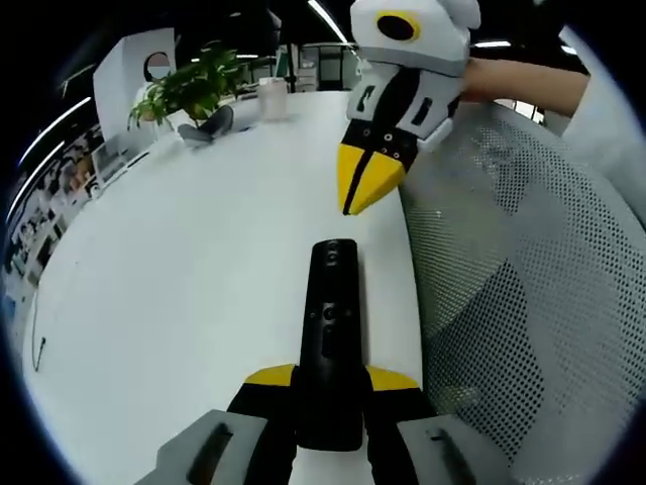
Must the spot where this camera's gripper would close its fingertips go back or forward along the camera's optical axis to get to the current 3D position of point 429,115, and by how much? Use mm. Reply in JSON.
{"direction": "back", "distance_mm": 25}

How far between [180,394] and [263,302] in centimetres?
10.4

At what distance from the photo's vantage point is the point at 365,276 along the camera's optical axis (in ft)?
0.566

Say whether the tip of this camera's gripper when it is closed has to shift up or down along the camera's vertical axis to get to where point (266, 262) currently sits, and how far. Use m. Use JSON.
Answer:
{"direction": "up", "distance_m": 0.050}

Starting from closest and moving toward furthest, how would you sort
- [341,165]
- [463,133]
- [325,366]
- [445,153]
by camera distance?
[325,366]
[341,165]
[463,133]
[445,153]

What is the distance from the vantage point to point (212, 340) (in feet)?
0.442

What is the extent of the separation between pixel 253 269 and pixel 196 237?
0.097 m

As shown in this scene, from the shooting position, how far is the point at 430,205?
0.205 meters

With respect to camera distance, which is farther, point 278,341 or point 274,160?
point 274,160

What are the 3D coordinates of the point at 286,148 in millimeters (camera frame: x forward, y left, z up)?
(356, 91, 214)

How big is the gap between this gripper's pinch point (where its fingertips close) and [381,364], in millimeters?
38

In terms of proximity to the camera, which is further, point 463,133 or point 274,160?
point 274,160

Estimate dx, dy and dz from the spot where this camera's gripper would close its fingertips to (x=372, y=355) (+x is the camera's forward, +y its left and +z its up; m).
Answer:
(0.007, -0.028, -0.012)

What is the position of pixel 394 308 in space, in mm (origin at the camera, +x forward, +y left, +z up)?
(153, -45, -36)

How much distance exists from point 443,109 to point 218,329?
0.219m

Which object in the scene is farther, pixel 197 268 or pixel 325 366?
pixel 197 268

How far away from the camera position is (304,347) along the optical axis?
11.5cm

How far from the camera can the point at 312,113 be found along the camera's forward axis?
1.862 feet

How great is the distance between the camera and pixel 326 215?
0.221 m

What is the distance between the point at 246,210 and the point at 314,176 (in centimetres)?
10.6

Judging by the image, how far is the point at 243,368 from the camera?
12.3 centimetres

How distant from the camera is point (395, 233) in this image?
0.667 feet

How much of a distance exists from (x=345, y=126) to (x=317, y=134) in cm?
9.5

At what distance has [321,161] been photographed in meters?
0.310

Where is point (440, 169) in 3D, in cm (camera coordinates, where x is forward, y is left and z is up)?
(19.8, -11.7, 10.1)

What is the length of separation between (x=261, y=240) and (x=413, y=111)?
17.0cm

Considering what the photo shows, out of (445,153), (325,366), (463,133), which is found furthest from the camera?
(445,153)
